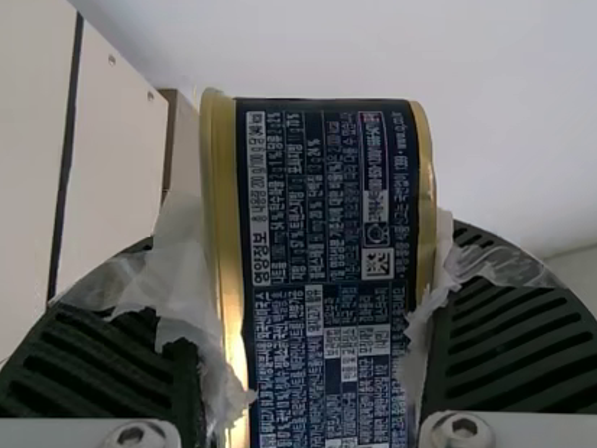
Question: What's the distance from my viewpoint to the can located at (331, 185)?
Answer: In this image, the depth of the can located at (331, 185) is roughly 108 mm.

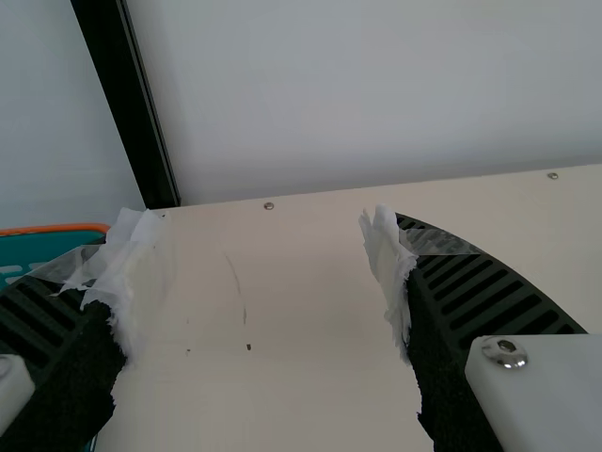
Question: What's the distance from my viewpoint to point (467, 201)?
Answer: In this image, the depth of point (467, 201) is roughly 508 mm.

